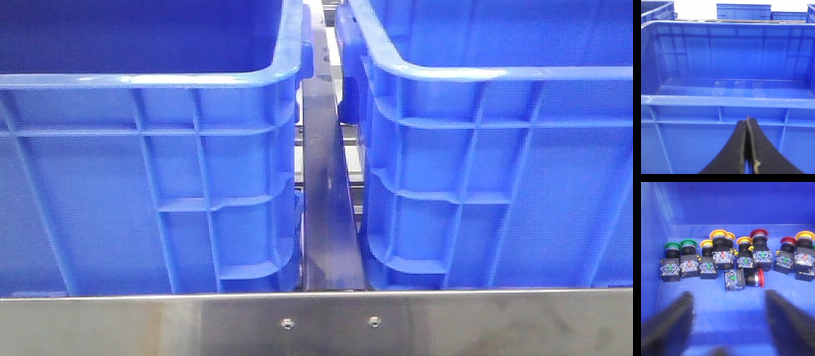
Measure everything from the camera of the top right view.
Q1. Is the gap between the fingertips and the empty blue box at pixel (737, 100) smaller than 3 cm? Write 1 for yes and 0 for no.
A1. 0

